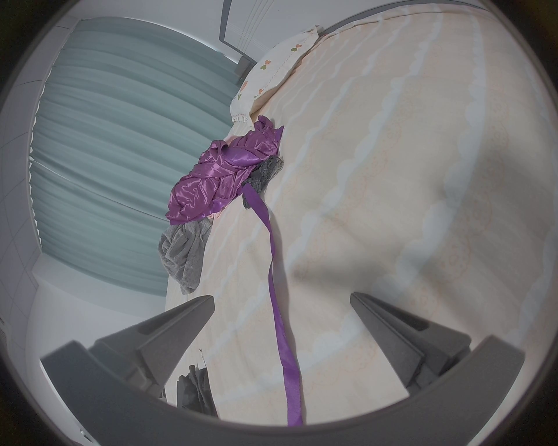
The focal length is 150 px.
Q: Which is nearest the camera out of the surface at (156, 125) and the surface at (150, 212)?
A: The surface at (156, 125).
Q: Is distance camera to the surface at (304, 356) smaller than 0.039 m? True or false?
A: False.
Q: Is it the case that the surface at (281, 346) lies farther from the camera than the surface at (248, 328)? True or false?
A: False.
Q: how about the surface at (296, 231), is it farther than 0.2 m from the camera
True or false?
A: False.
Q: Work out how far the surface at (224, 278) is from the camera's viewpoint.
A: About 0.226 m.
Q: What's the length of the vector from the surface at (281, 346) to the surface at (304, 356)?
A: About 0.022 m.
